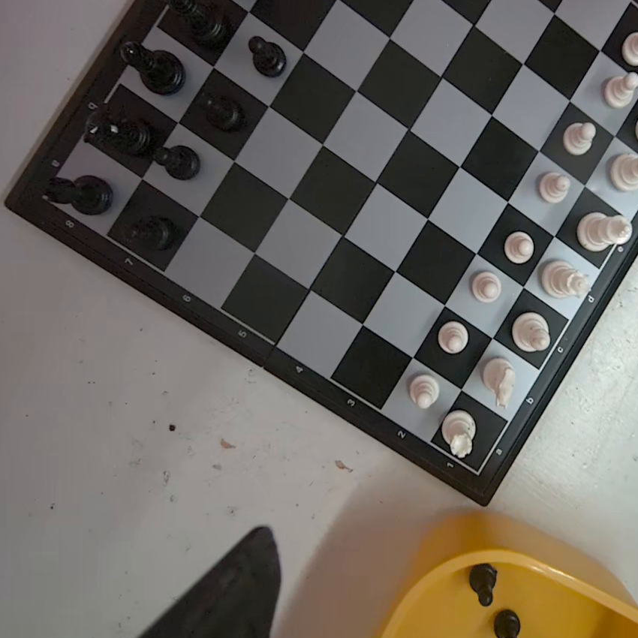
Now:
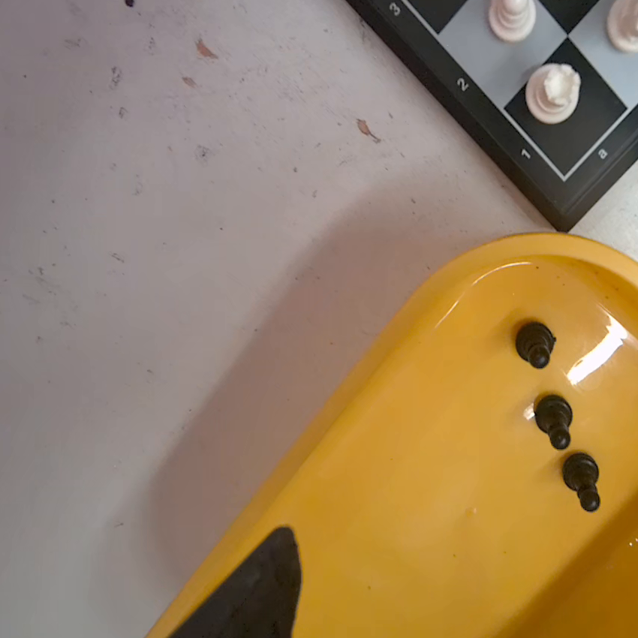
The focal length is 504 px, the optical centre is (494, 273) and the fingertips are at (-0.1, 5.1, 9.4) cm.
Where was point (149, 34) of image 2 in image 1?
[187, 444]
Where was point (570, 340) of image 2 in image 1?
[507, 570]
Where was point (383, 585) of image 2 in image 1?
out of view
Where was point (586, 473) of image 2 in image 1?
out of view
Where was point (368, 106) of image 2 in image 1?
[341, 451]
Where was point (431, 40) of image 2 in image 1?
[376, 413]
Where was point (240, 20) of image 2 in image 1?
[248, 420]
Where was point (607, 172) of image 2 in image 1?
[505, 461]
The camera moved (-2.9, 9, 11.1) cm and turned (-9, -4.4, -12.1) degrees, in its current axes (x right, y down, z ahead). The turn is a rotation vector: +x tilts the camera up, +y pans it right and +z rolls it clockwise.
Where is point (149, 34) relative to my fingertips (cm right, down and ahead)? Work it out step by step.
In image 1: (187, 444)
Lens distortion: small, but non-square pixels can throw off triangulation
Depth by eye ≈ 18.4 cm
Right of the camera ≈ -12.6 cm
Down from the camera ≈ -8.2 cm
From the fingertips = (right, down, depth) − fingertips = (-12.6, -8.2, 18.4) − (-0.1, 5.1, 9.4) = (-12.5, -13.3, 9.0) cm
Between the fingers? no
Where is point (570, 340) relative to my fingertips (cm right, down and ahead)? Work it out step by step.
In image 1: (507, 570)
Lens distortion: small, but non-square pixels can throw off triangulation
Depth by eye ≈ 20.8 cm
Right of the camera ≈ 3.1 cm
Down from the camera ≈ 2.6 cm
From the fingertips = (right, down, depth) − fingertips = (3.1, 2.6, 20.8) − (-0.1, 5.1, 9.4) = (3.2, -2.5, 11.4) cm
Between the fingers? no
